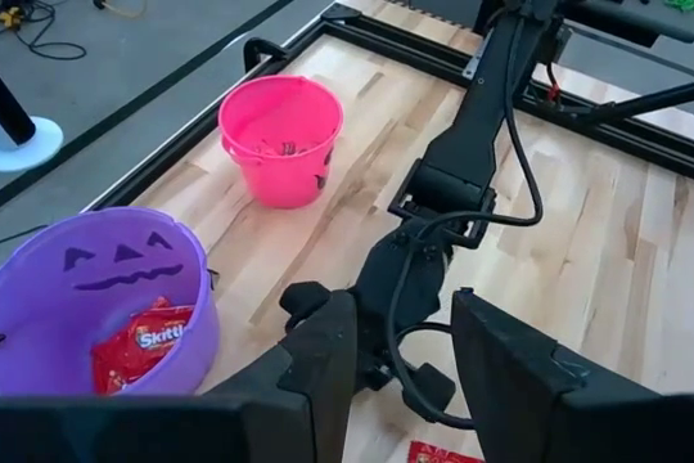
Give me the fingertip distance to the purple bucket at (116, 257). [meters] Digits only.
0.405
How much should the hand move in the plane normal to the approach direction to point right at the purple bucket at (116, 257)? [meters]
left: 0.264, down: 0.108
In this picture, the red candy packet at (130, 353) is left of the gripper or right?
left
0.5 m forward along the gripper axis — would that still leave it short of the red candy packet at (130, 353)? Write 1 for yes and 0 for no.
0
